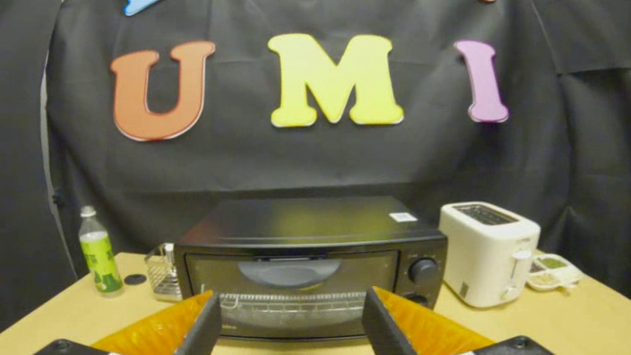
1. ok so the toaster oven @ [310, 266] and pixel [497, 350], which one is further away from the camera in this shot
The toaster oven @ [310, 266].
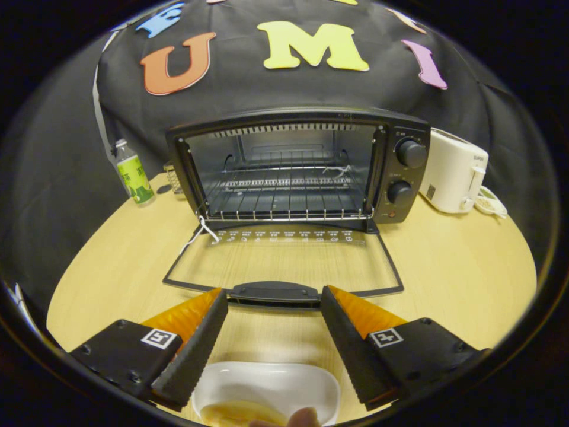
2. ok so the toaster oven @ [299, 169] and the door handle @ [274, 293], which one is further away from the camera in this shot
The toaster oven.
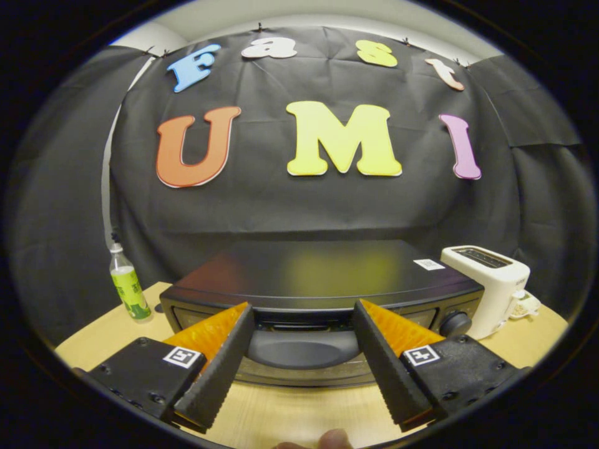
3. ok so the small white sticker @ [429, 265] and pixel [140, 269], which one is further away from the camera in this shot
Pixel [140, 269].
